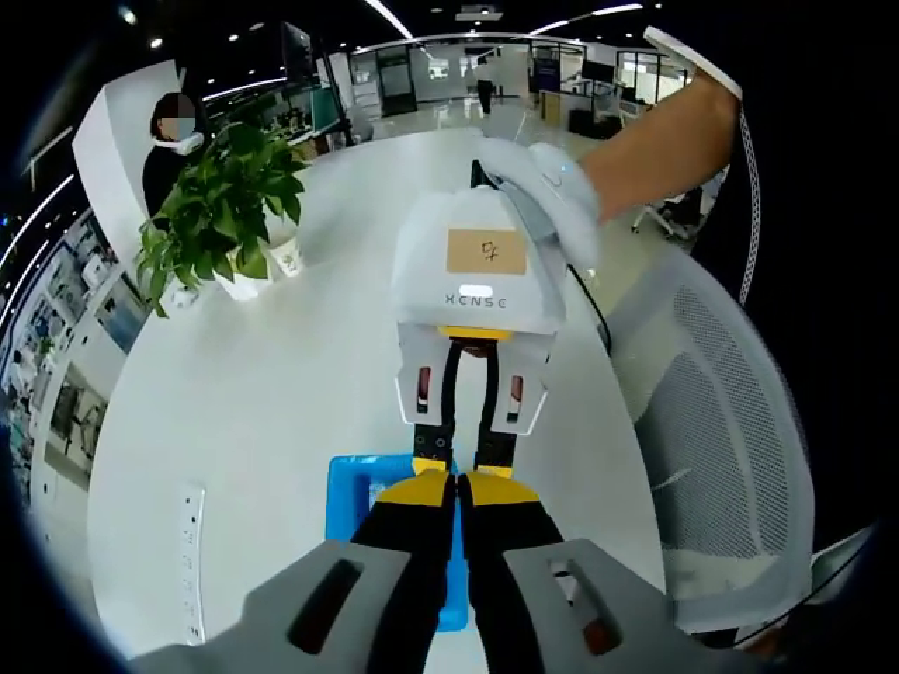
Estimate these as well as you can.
What is the true 3D distance from the blue container near column 357, row 478 to the tan sticker near column 475, row 252 (m)? Number only.
=> 0.280
Actual length of the tan sticker, please. Measure in m. Number only.
=> 0.025
Which is the more faraway one, the tan sticker or the potted plant near column 232, row 200?
=> potted plant
